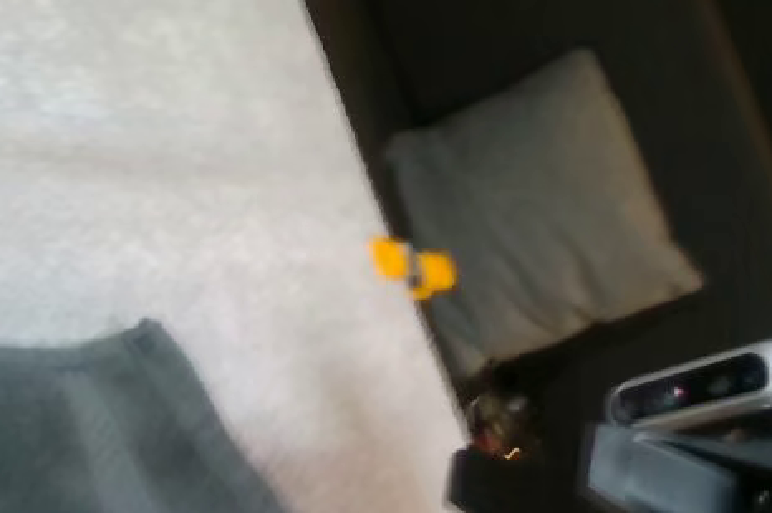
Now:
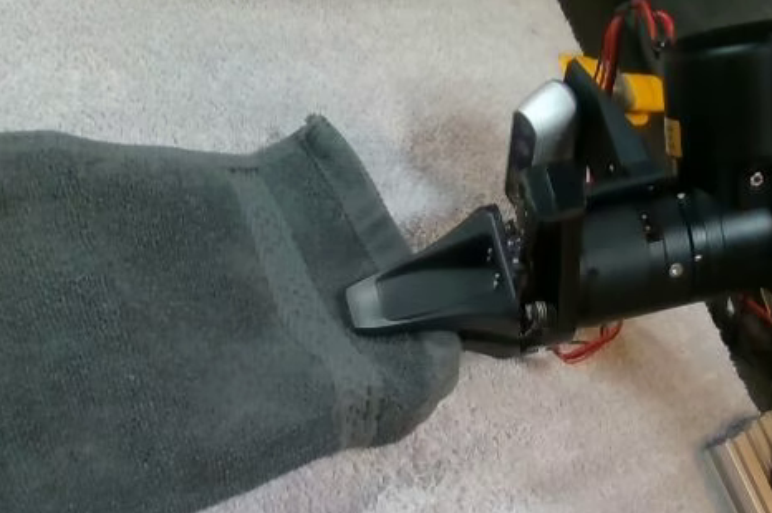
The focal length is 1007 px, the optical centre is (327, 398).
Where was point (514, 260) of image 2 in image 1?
moved
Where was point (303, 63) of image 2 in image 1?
[135, 246]
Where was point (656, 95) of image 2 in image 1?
[443, 272]
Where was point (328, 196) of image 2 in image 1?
[159, 406]
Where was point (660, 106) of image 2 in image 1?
[446, 284]
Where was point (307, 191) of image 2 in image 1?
[137, 401]
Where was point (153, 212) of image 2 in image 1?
out of view
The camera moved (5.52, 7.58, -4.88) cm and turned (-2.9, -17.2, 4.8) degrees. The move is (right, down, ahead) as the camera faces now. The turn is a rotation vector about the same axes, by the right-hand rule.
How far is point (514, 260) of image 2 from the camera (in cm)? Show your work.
In image 1: it moved, so can't triangulate
Depth by eye ≈ 38.8 cm
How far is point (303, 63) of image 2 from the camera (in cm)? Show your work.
In image 1: (135, 246)
Lens distortion: small
Without the rotation = (135, 246) rotated by (2.9, 17.2, -4.8) degrees = (425, 199)
Parallax in y = 199 − 63 = 136 px
Pixels from centre = 199 − 398 = -199 px
Depth = (focal length × move down − pixels from centre × move ahead) / parallax = (1007 × 7.58 − (-199) × (-4.88)) / 136 = (7633.06 − 971.12) / 136 = 6661.94 / 136 = 49.0 cm
